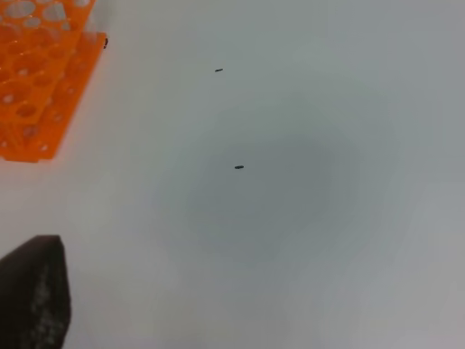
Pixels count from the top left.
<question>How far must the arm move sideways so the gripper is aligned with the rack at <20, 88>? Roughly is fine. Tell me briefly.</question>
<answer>Estimate: 20 cm left.</answer>
